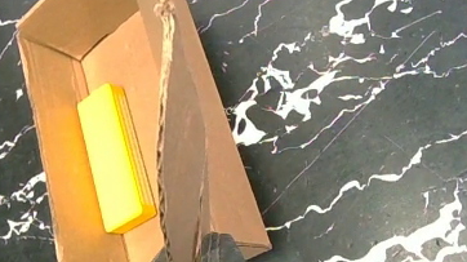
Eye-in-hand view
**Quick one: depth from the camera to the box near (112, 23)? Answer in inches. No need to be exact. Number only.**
13

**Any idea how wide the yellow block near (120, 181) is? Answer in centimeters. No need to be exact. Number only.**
3

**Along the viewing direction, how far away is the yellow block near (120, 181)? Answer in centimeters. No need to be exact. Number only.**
29

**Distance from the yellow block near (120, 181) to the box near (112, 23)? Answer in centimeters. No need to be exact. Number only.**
11

